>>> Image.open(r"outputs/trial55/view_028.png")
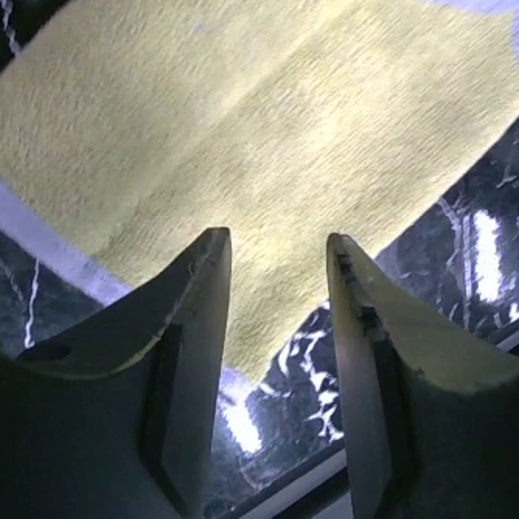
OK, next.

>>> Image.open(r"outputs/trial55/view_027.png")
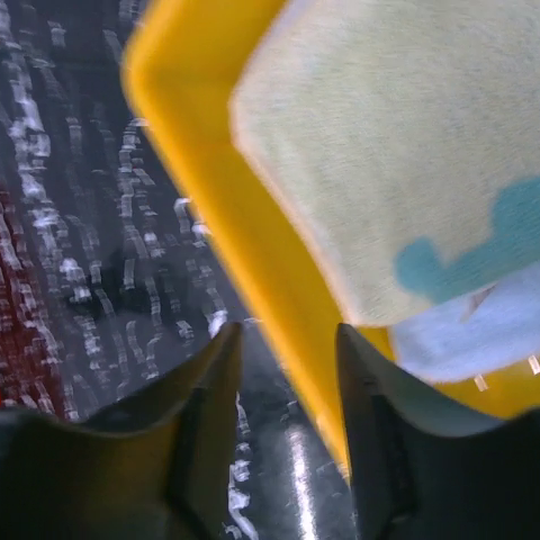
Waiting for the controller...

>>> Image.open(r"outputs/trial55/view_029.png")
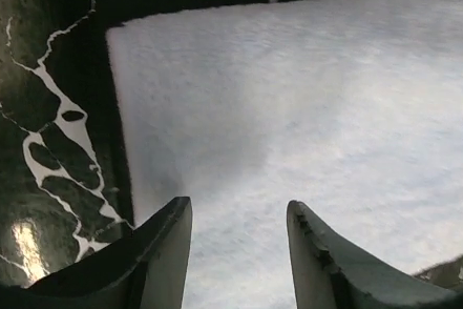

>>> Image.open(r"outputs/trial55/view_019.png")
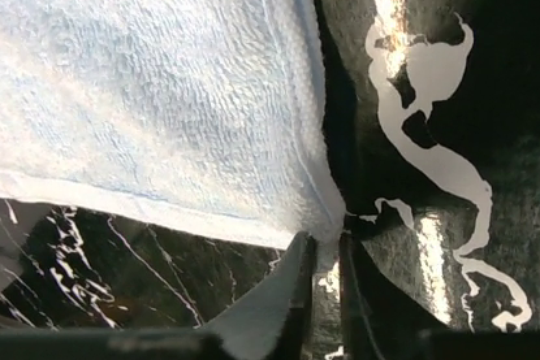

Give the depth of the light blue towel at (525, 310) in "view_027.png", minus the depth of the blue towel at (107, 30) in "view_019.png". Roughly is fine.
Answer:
3 cm.
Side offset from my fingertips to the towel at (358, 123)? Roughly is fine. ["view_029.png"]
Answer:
5 cm right.
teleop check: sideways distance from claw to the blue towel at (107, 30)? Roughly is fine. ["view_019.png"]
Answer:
6 cm left.
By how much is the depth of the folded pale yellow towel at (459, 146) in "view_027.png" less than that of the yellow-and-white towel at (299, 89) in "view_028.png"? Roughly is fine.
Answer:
3 cm.
